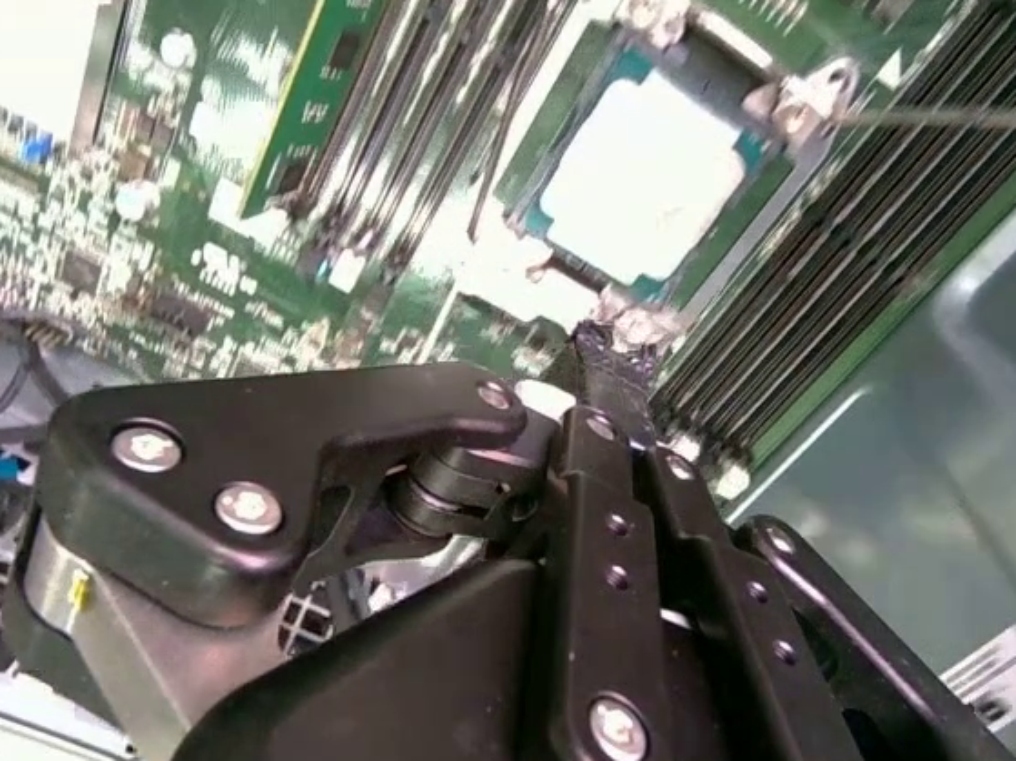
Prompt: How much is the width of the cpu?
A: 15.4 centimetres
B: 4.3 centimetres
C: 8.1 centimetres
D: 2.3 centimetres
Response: B

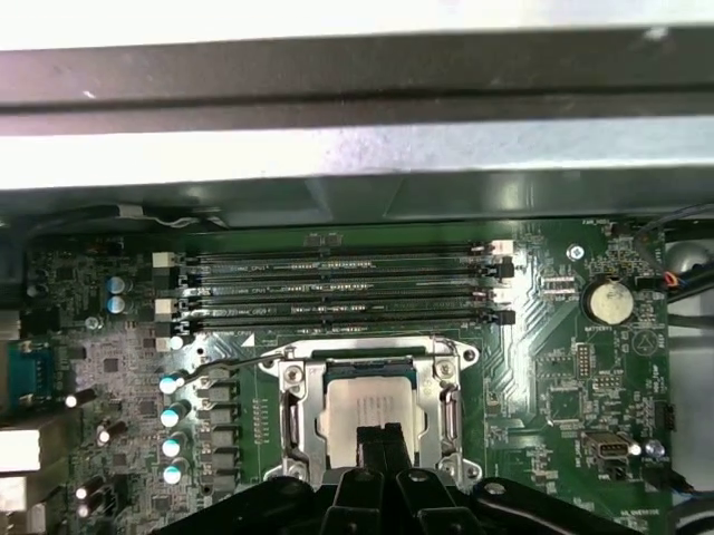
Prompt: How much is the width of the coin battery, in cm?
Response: 2.3 centimetres

